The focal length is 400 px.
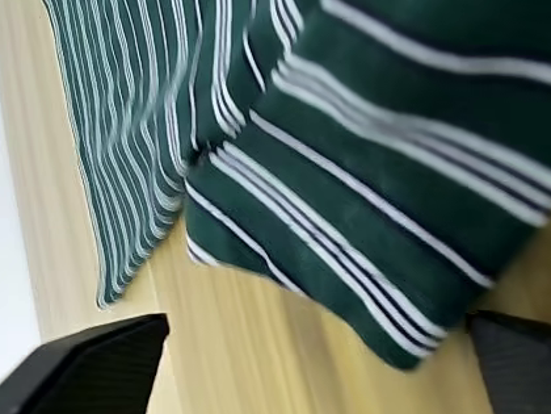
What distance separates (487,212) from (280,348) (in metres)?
0.095

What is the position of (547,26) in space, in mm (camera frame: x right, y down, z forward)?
(55, -36, 84)

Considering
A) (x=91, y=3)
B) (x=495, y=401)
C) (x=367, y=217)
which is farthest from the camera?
(x=91, y=3)

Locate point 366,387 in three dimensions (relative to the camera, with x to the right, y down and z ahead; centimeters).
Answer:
(2.9, 5.8, 11.9)

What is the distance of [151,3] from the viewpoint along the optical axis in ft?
0.721

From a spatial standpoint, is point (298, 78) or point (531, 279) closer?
point (531, 279)

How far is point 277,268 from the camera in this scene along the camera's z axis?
0.436 ft

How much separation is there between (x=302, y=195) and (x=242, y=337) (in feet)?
0.264

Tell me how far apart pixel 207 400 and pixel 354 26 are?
0.174m

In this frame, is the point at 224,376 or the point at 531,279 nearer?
the point at 531,279

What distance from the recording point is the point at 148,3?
221 mm

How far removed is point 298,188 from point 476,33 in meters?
0.060

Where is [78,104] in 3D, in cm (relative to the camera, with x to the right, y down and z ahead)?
(-14.3, -7.2, 32.2)

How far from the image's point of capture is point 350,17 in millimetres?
111

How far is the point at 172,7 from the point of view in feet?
0.658

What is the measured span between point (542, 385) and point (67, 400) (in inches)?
3.03

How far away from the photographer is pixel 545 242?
8.9cm

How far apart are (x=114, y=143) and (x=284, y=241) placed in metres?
0.174

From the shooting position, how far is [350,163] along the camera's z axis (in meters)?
0.114

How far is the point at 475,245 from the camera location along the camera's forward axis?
94mm

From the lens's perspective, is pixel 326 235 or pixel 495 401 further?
pixel 326 235

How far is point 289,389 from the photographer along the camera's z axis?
14.7 cm

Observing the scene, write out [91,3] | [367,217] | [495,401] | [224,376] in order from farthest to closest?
[91,3] > [224,376] > [367,217] > [495,401]
